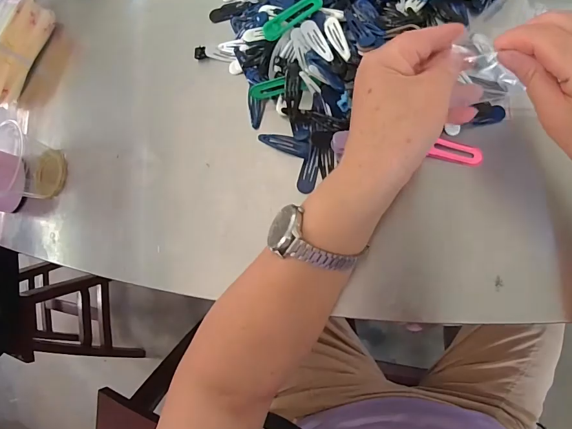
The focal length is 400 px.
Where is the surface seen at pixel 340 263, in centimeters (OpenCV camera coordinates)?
(3.5, 3.2, 25.6)

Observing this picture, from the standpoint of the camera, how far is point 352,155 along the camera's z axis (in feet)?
0.751

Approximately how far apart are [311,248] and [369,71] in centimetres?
11.3

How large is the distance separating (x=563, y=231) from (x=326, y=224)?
0.245m

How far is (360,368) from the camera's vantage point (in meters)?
0.480

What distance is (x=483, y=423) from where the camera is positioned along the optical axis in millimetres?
354

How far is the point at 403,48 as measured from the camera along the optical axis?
0.725 ft

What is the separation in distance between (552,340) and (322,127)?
1.301ft

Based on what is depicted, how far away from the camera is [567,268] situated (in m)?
0.302

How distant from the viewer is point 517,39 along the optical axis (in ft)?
0.607

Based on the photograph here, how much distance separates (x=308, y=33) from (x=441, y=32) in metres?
0.120

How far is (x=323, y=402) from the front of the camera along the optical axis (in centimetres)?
45.1

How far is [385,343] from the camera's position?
103.3 cm

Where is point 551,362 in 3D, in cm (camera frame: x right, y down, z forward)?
(33.0, 20.5, 40.6)

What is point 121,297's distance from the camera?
126.6 cm

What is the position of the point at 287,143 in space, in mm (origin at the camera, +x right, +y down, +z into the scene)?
(0, -58, 323)
